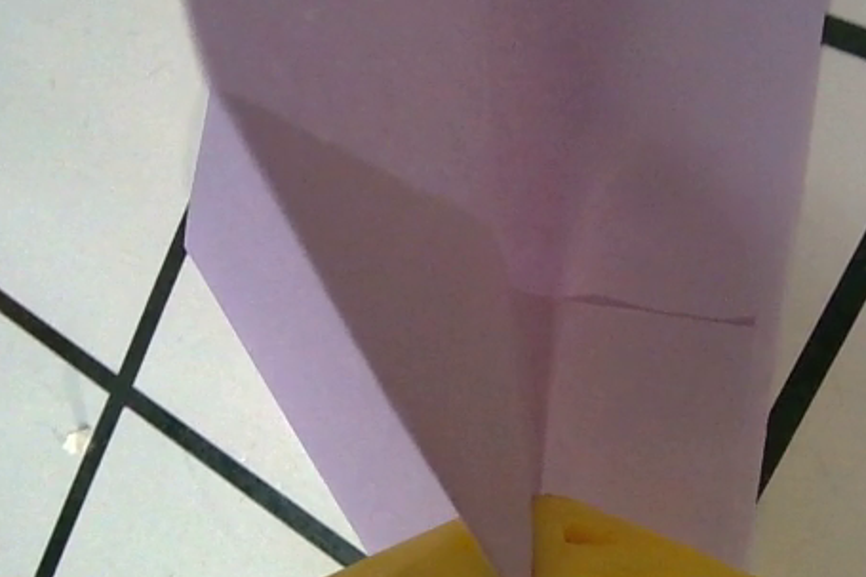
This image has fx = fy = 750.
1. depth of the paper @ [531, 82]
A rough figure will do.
Around 0.11 metres
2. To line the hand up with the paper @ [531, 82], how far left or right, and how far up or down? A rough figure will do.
Right by 0.00 metres; up by 0.05 metres
